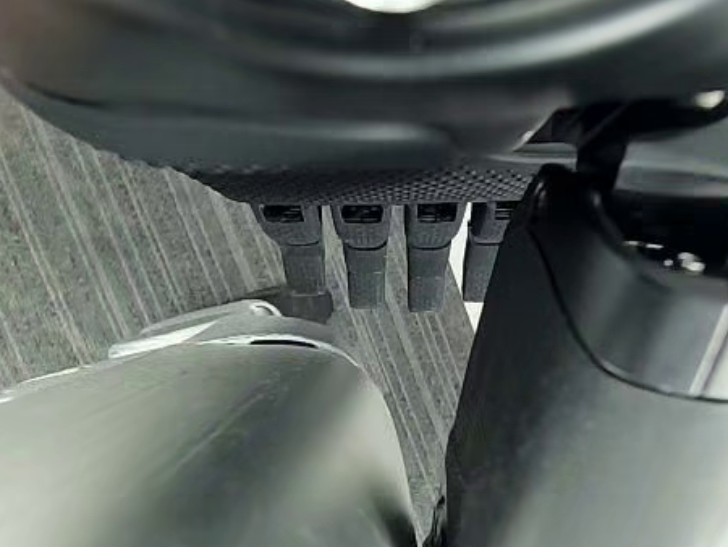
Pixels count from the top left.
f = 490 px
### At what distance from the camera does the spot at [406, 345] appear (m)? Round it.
The spot at [406, 345] sits about 0.68 metres away.

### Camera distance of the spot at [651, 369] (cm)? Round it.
Around 5 centimetres.

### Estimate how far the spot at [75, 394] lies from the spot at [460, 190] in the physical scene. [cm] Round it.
Straight line: 9 centimetres.

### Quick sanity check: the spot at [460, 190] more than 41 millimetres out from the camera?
Yes.

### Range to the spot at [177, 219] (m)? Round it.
Somewhere near 0.57 metres.

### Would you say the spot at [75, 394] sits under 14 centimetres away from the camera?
Yes.

